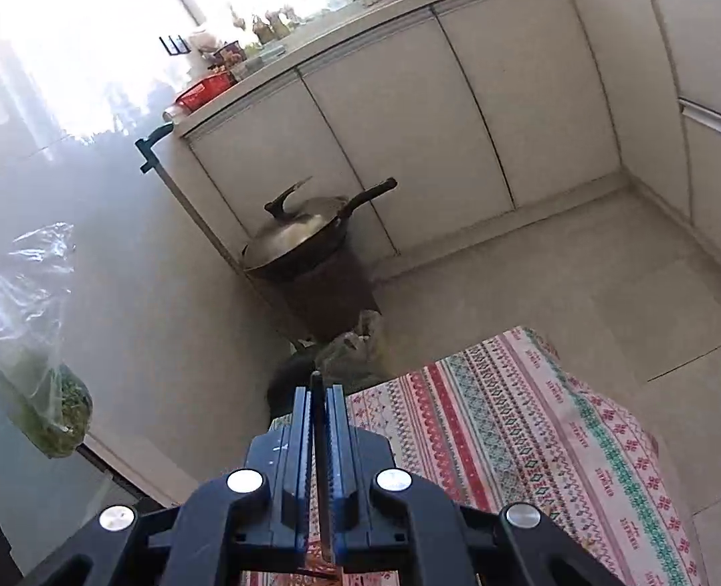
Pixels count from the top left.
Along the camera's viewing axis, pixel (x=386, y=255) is 131.6 cm out.
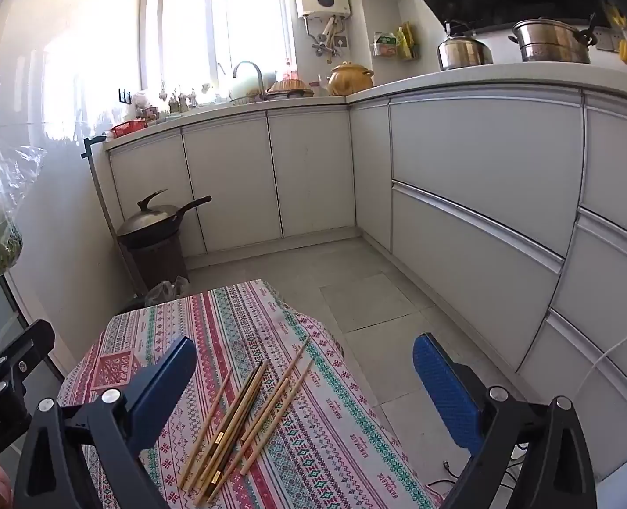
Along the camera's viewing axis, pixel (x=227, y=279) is 124.5 cm out.
